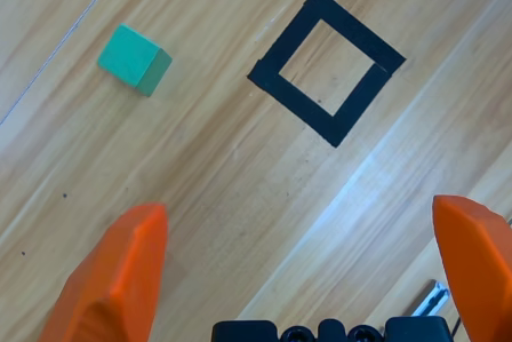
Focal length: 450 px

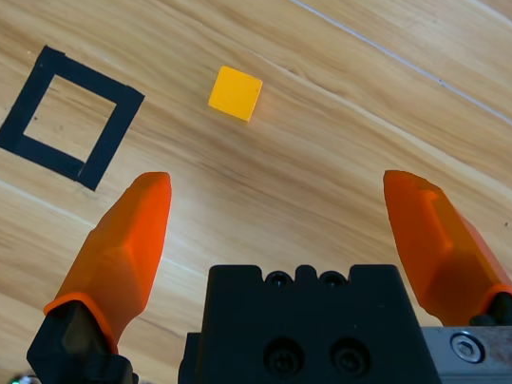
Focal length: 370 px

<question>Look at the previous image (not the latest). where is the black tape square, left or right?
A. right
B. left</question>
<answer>A. right</answer>
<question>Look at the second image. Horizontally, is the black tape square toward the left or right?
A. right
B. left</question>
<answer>B. left</answer>
